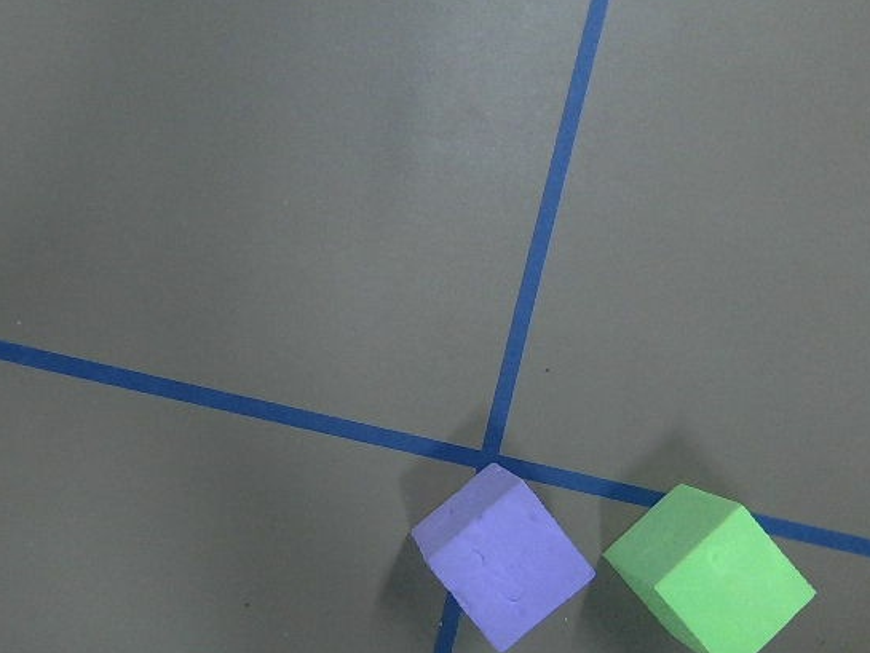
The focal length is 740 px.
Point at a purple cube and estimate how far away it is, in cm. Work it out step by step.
Location: (500, 553)
Edge pixels: (452, 495), (549, 614)
Size in the image = sqrt((549 - 452)**2 + (614 - 495)**2) = 154 px
Physical size ~ 7.5 cm
Distance = focal length * physical size / size in the image = 740 * 7.5 / 154 = 36.0 cm
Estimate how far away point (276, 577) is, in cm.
39.6
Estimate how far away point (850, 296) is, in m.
0.424
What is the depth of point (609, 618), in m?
0.411
